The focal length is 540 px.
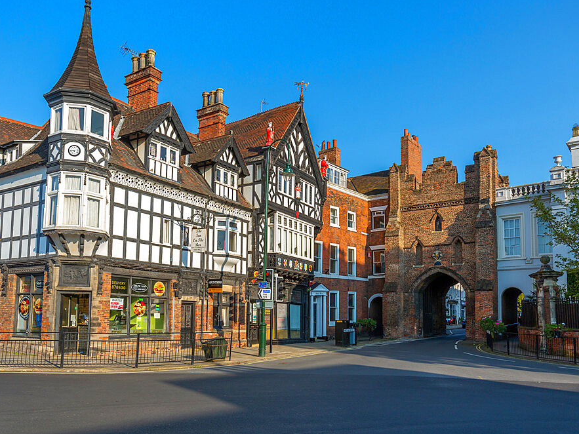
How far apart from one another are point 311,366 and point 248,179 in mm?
14387

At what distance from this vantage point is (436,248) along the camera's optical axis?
134ft

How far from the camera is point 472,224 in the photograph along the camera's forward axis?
1538 inches

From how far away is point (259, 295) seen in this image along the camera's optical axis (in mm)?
23715

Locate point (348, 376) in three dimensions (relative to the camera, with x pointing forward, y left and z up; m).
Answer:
(16.48, -1.79, -4.84)

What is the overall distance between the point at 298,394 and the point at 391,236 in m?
30.5

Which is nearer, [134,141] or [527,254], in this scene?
[134,141]

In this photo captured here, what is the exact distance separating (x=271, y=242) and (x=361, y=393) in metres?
18.5

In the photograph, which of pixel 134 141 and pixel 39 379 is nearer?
pixel 39 379

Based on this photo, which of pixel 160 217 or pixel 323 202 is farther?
pixel 323 202

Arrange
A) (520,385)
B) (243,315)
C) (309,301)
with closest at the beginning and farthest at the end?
(520,385) → (243,315) → (309,301)

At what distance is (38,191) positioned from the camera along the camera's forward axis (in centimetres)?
2277

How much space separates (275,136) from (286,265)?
7.76m

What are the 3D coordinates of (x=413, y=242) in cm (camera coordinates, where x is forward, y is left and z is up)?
(4198, -957, -195)

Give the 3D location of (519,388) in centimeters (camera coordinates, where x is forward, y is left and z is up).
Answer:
(1386, -584, -436)

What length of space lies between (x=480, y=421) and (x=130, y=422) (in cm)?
602

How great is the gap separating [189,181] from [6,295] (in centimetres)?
972

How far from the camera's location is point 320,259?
3770cm

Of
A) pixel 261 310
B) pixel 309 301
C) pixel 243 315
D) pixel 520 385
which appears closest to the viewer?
pixel 520 385

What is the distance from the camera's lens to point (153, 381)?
48.0 ft

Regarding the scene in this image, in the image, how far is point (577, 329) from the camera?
23.3 m

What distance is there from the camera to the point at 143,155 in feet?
81.5

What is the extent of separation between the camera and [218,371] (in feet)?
58.7
